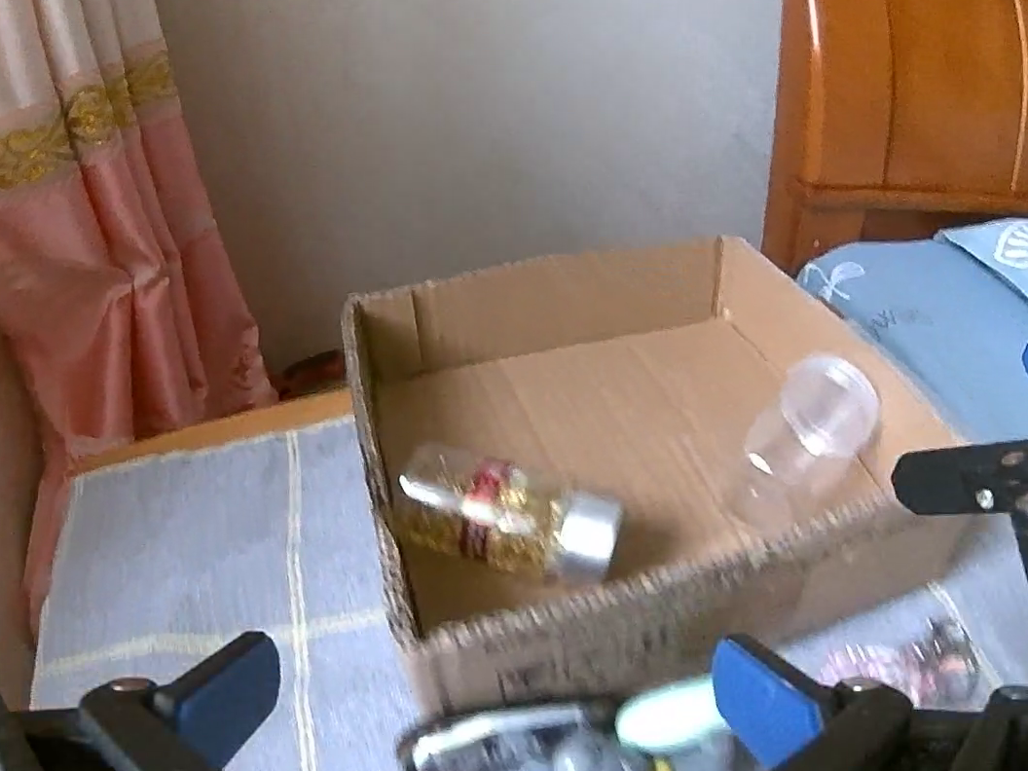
width of the gold-filled bottle (m): 0.042
the wooden headboard depth (from camera) (m): 0.644
the gold-filled bottle maximum length (m): 0.093
spatial distance the cardboard box seen at [700, 361] to the wooden headboard seen at [1011, 41] (m): 0.772
camera proximity the cardboard box vs the grey checked cloth: grey checked cloth
